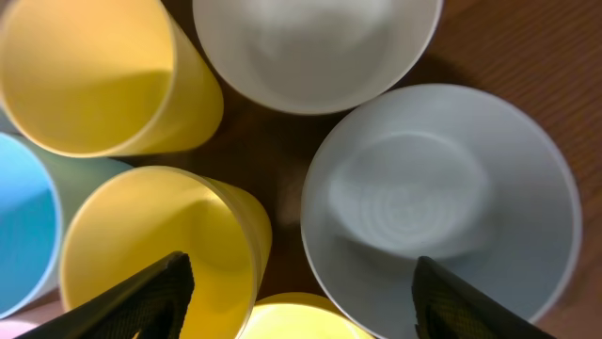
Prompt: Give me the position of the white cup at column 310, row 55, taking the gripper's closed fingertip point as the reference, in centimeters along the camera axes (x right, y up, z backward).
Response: (0.8, 10.4, -9.2)

